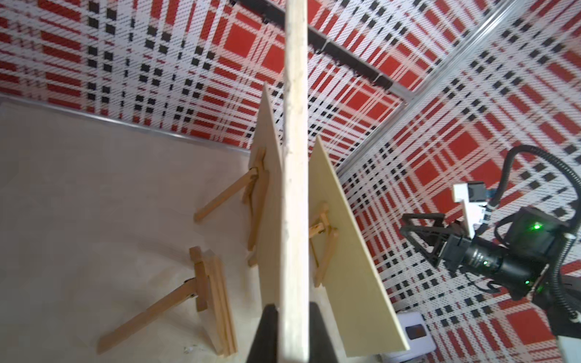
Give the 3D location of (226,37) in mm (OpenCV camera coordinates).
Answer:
(-166, -350, 633)

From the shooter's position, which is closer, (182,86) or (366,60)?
(182,86)

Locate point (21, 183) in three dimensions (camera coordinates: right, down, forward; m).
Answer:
(-0.552, 0.003, 0.499)

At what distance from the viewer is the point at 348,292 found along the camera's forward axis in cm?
55.8

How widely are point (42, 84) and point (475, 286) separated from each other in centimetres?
128.6

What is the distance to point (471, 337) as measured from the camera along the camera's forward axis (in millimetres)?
727

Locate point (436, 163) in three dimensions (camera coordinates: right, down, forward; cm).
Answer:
(51.9, -5.9, 87.3)

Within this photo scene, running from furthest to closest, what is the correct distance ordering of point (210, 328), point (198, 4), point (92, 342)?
1. point (198, 4)
2. point (210, 328)
3. point (92, 342)

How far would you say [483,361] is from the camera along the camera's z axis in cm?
69.8

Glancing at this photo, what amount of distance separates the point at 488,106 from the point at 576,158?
0.820 ft

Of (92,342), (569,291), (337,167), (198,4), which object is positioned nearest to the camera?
(569,291)

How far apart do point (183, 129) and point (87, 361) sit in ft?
2.04

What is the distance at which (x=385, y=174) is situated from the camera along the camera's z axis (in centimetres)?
103.4

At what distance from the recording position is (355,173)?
1169 mm

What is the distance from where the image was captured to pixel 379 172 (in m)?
1.06

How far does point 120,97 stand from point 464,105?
1075mm

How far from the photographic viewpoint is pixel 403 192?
0.96 meters

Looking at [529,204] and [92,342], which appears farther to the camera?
[529,204]

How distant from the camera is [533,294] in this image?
378 millimetres

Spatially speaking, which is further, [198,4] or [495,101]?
[495,101]

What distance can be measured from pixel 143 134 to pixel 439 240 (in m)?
0.79

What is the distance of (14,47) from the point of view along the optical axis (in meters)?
0.53

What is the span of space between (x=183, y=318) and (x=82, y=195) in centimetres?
34.1
